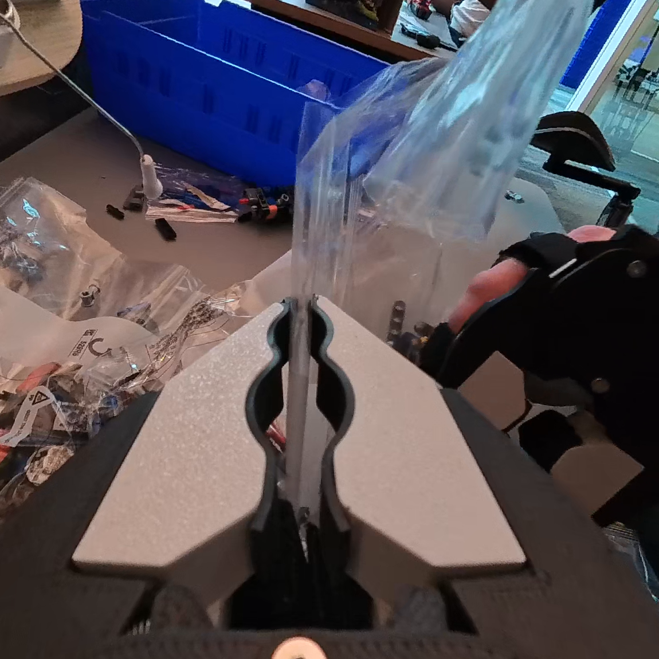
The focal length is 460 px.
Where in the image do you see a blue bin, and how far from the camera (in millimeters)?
(223, 85), 412 millimeters

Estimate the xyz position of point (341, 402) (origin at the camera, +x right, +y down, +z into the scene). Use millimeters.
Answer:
(2, 16, 99)

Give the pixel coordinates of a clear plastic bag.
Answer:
(455,133)

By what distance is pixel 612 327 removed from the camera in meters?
0.170

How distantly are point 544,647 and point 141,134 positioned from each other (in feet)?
1.764

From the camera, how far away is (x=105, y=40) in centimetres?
42.5

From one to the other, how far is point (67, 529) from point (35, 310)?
237 millimetres

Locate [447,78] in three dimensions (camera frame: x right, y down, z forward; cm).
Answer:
(4.3, -9.2, 17.8)

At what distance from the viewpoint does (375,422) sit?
0.087m

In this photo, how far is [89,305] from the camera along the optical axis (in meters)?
0.285

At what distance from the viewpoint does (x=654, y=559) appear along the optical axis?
266 mm

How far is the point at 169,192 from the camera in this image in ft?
1.363

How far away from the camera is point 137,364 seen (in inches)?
9.88

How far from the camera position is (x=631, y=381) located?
0.563 ft
